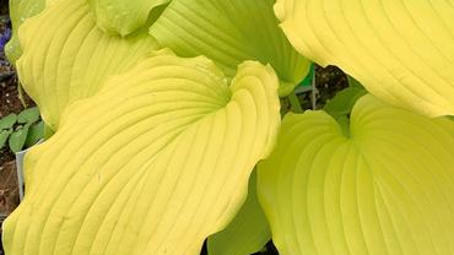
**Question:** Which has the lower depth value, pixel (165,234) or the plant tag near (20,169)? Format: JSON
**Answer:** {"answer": "pixel (165,234)"}

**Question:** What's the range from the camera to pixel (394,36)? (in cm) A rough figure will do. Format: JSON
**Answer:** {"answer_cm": 78}

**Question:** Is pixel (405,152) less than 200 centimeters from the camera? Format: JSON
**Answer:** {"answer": true}

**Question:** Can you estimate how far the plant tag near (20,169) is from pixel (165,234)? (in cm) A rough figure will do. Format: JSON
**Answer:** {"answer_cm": 22}

